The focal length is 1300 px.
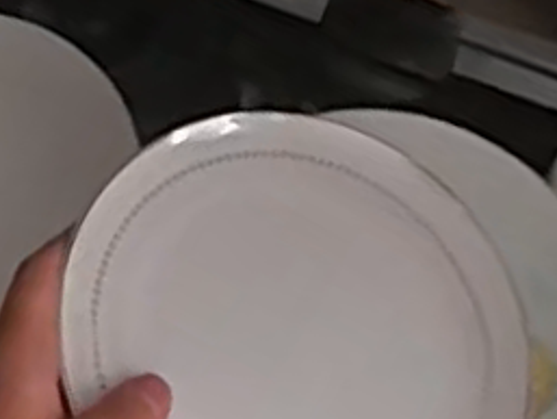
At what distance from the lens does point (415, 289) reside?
538 mm

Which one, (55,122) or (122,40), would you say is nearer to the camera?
(55,122)

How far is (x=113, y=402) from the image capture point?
45.8cm

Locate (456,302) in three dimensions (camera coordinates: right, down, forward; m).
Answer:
(0.071, 0.038, 0.538)

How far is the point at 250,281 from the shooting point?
52.2 centimetres

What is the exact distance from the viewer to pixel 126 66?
1.007 meters

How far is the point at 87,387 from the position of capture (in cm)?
46.9

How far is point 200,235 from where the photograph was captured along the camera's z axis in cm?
52.0

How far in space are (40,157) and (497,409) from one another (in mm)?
315

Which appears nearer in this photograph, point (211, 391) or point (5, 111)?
point (211, 391)

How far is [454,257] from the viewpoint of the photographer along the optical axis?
0.542m

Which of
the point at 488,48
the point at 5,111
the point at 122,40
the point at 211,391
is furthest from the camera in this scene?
the point at 122,40

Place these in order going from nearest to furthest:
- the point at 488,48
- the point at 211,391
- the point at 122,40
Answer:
the point at 211,391
the point at 488,48
the point at 122,40

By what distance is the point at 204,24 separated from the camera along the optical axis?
3.290 ft

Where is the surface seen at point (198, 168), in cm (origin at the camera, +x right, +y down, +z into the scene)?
(-3.3, -1.7, 52.6)

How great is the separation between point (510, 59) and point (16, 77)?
30.7 cm

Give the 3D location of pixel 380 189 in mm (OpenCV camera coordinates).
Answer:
(41, -8, 543)

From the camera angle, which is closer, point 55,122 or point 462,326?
point 462,326

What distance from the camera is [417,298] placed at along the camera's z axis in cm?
53.7

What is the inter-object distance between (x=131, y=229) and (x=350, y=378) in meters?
0.105

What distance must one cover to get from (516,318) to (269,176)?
0.114 m

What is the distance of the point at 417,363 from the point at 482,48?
0.341 m

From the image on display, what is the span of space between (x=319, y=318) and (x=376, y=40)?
342 mm
